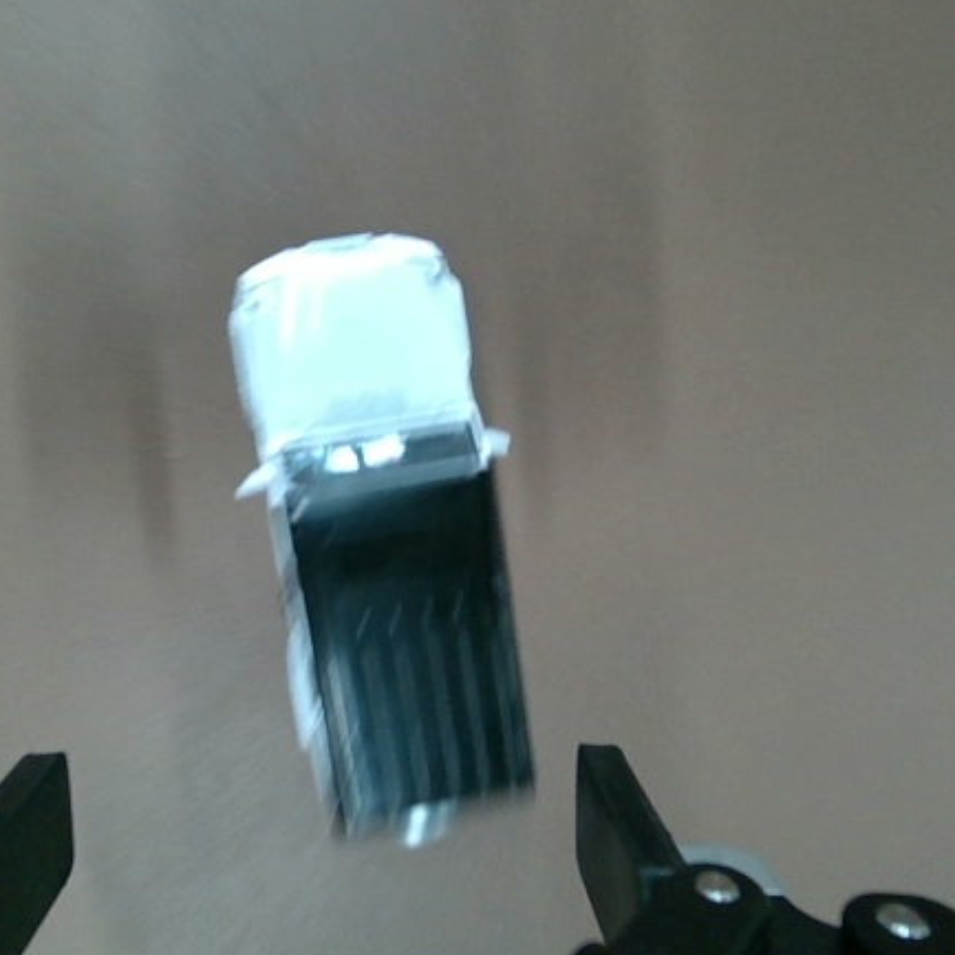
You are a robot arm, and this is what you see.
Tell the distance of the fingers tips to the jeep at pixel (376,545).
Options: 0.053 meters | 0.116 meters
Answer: 0.053 meters
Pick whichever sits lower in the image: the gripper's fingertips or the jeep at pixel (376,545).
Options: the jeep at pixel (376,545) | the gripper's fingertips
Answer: the gripper's fingertips
